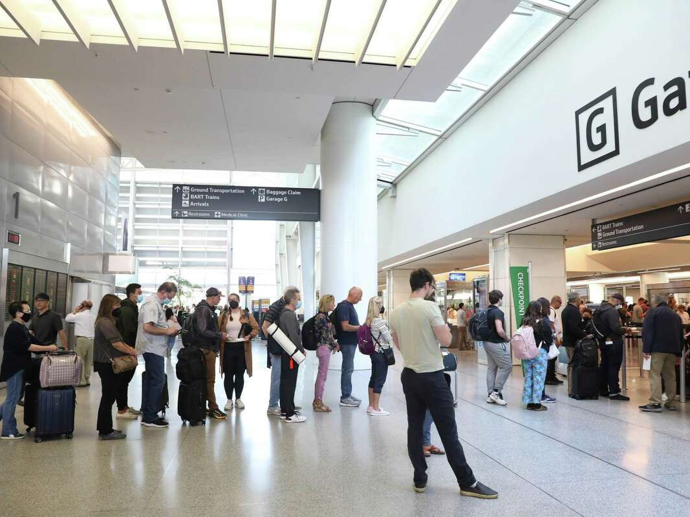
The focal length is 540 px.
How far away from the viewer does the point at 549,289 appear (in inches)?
512

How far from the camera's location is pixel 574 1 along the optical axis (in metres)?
7.90

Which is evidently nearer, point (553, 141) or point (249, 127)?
point (553, 141)

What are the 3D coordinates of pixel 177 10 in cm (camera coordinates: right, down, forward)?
(-199, -295, 649)

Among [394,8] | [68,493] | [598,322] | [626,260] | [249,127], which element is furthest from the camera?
[626,260]

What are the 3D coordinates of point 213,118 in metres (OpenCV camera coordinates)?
(-2.68, -2.85, 11.09)

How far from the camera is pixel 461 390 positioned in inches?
355

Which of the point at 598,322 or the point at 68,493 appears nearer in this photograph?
the point at 68,493

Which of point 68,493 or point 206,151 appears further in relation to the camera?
point 206,151

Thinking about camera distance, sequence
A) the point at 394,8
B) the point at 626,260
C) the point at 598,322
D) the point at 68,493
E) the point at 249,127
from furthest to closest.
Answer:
the point at 626,260
the point at 249,127
the point at 598,322
the point at 394,8
the point at 68,493

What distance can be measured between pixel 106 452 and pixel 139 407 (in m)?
2.61

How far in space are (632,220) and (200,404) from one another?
7762mm

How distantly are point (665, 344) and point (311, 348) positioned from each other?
15.4ft

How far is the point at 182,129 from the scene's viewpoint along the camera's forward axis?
11753mm

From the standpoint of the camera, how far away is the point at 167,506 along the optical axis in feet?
12.2

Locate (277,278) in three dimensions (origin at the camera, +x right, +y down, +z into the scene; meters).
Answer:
(-5.39, 1.62, 43.27)

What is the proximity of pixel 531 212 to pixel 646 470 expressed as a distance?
6602mm

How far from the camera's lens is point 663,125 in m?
6.43

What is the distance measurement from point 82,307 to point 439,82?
665 cm

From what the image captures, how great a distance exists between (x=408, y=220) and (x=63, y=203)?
1022 cm

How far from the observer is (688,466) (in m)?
4.64

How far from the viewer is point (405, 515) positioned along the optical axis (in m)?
3.54

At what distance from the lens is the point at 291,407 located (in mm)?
6494
